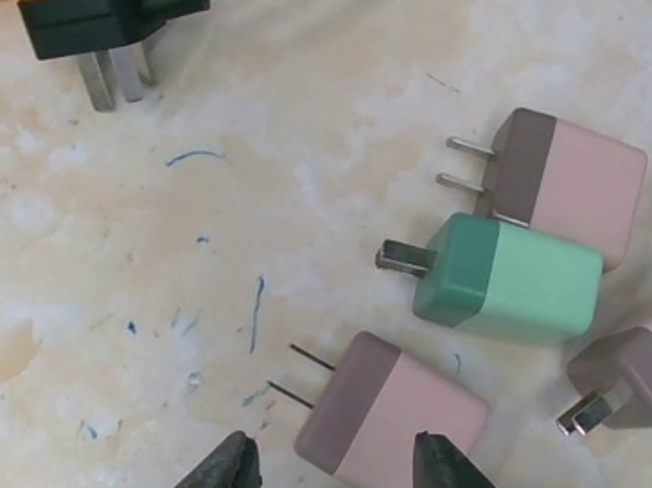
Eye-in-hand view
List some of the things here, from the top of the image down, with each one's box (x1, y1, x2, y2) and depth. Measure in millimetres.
pink charger: [436, 108, 648, 271], 232 mm
green charger: [375, 214, 604, 344], 212 mm

